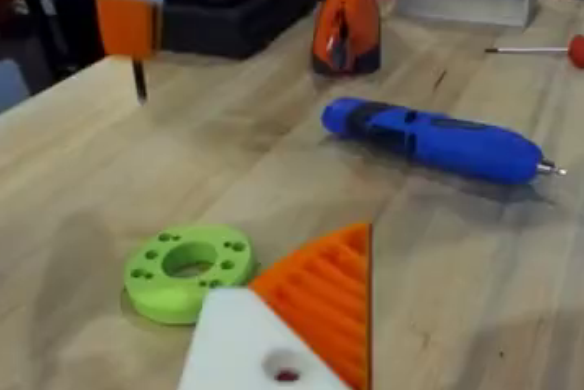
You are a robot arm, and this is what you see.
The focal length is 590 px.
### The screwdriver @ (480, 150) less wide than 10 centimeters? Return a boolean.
True

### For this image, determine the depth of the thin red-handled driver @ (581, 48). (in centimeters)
68.8 centimeters.

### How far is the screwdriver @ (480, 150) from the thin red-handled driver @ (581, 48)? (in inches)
11.6 inches.

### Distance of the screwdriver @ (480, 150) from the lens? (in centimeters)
48.4 centimeters.

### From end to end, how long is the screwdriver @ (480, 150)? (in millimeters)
222 millimeters.

